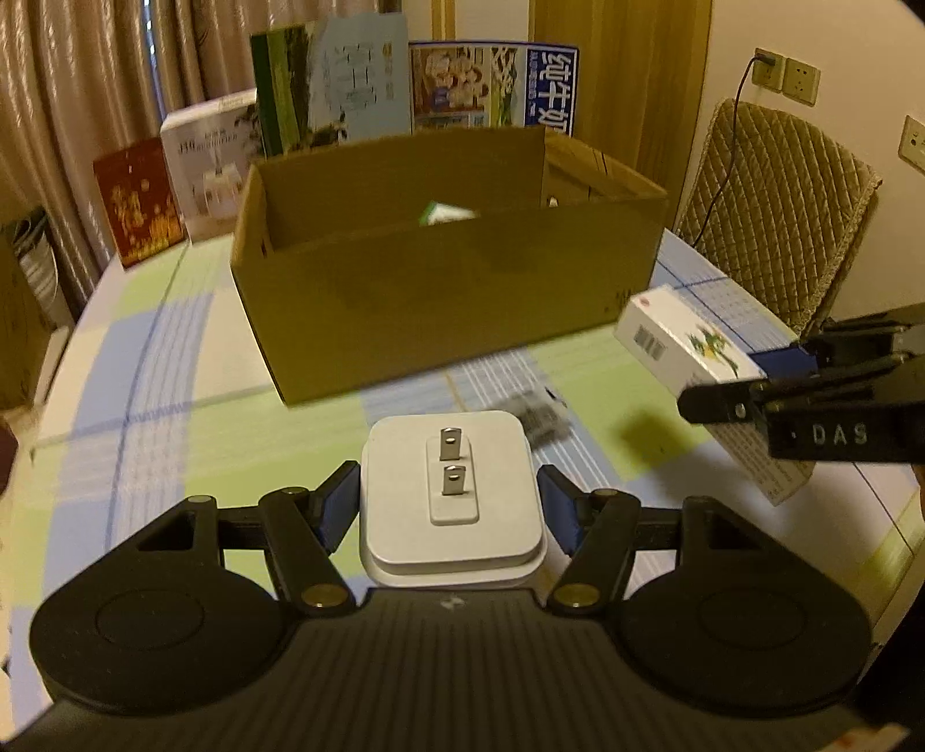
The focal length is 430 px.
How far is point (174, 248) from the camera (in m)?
0.519
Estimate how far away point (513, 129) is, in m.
0.433
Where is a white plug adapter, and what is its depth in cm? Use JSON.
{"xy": [451, 512], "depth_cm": 12.4}
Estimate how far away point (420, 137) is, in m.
0.408
